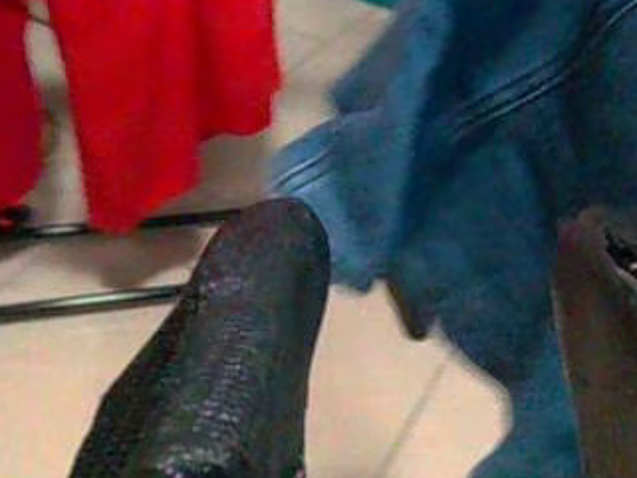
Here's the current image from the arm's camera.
The distance from the camera to point x=290, y=207 is 0.095 m.
Weighing point x=137, y=46 against point x=606, y=300 for camera distance, the nearer is point x=606, y=300.
Of point x=163, y=64 and point x=320, y=308, the camera is closer to point x=320, y=308.
The estimated distance from point x=137, y=46 to point x=606, y=300 is 0.773 m.
Point x=32, y=278 has a depth from the camera of 1.070 m.
Straight-line distance, point x=320, y=308 to point x=163, y=64: 0.783 m.
